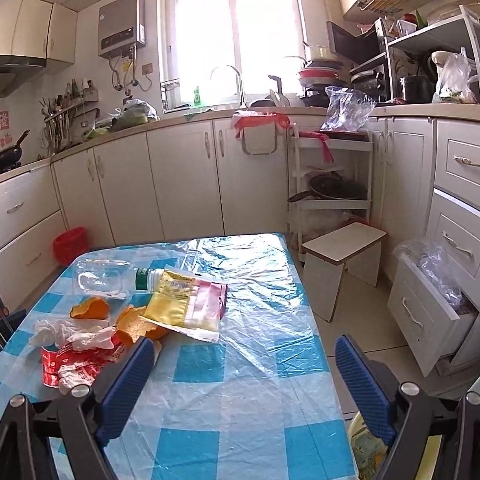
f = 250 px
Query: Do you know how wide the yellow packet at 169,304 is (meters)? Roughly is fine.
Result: Roughly 0.05 m.
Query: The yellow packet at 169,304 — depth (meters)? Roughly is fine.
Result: It's 0.32 m away.
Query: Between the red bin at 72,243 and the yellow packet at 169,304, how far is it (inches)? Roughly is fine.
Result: 53 in or so.
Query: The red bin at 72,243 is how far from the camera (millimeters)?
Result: The depth is 1242 mm.
